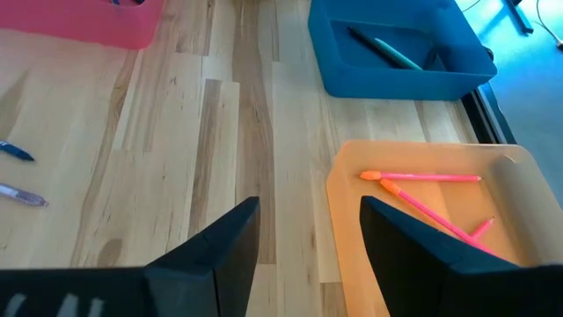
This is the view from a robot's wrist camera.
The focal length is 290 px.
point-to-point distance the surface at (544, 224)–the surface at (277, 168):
33cm
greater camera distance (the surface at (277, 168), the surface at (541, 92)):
the surface at (541, 92)
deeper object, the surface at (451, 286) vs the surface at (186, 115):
the surface at (186, 115)
